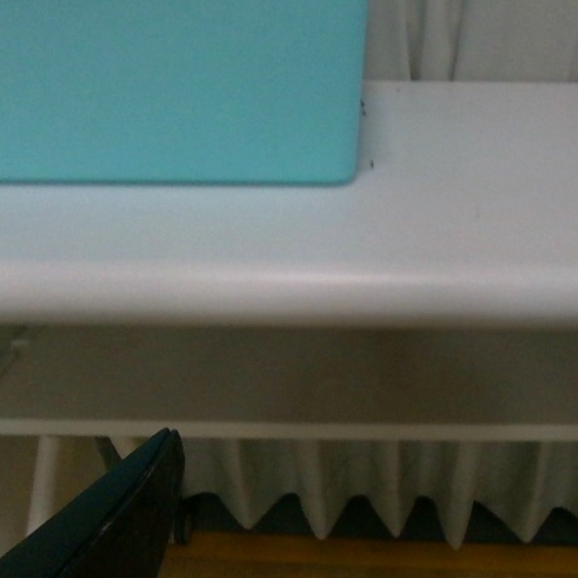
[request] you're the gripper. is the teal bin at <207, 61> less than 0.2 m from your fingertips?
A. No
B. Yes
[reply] A. No
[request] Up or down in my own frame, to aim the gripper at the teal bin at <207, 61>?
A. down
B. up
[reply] B. up
